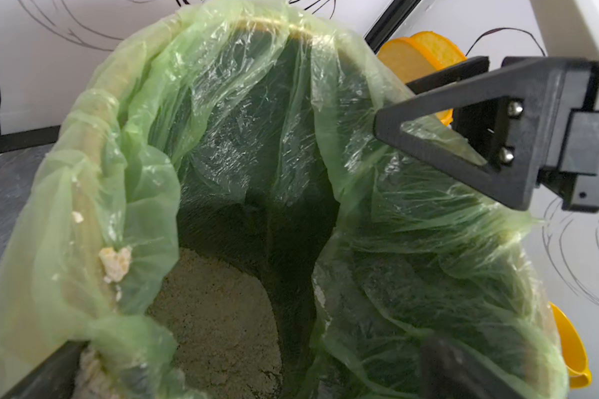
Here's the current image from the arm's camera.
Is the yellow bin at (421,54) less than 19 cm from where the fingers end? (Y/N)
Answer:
N
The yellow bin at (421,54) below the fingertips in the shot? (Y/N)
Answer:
N
